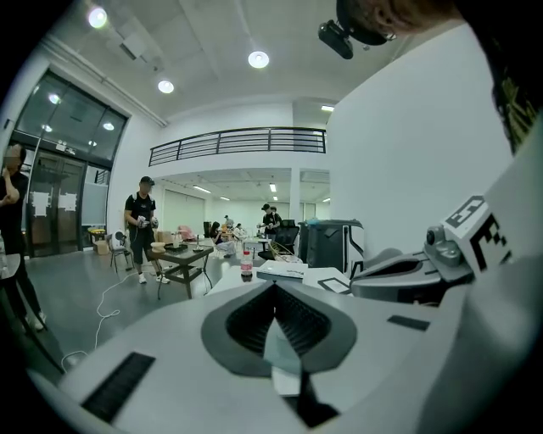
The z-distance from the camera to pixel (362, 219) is 63.6 in.
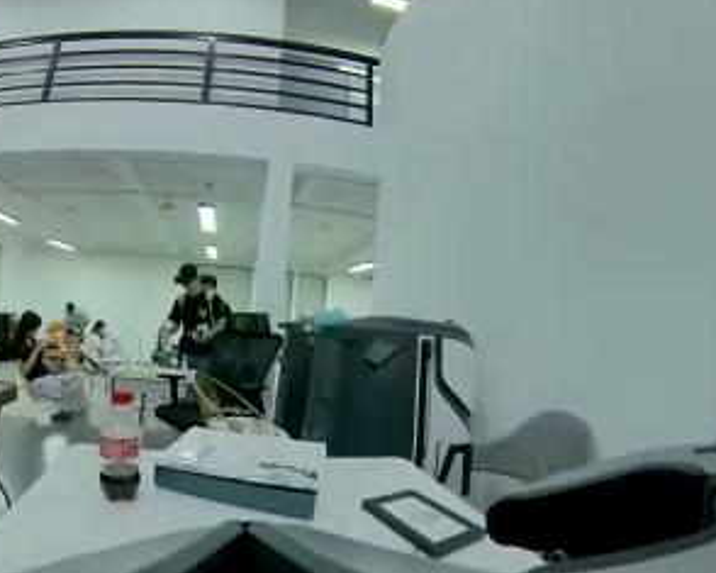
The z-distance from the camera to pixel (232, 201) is 165.3 in.
